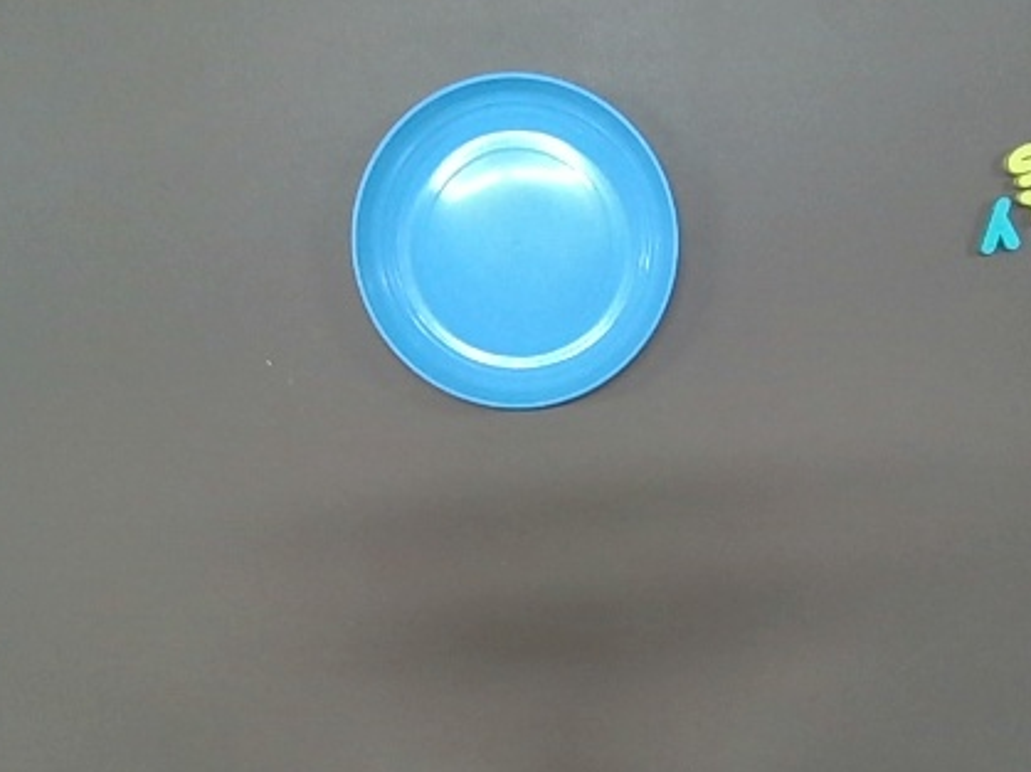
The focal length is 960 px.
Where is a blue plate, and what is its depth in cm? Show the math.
Pixel: (514, 220)
Edge pixels: (515, 75), (515, 408)
Apparent size = 408 - 75 = 333 px
True size ≈ 19.8 cm
Depth = focal length * true size / apparent size = 960 * 19.8 / 333 = 57.1 cm
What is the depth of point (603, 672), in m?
0.666
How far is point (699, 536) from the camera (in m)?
0.641
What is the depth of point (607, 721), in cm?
67.6
